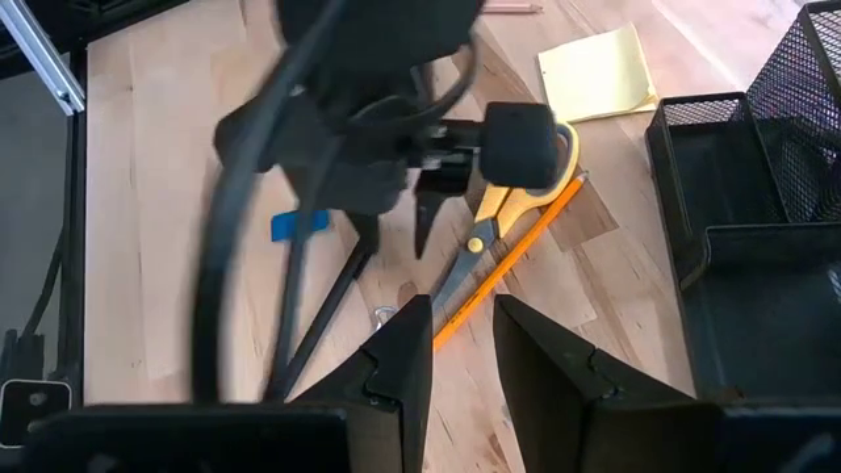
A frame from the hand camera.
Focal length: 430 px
Query: Which side of the blue block near 284,218 would I tap, right or left as seen in the image, to move it closer to the orange pencil near 576,183?
Result: Left
Query: To drag the orange pencil near 576,183 away from the blue block near 284,218, should I pull it rightward in the picture?
Result: Yes
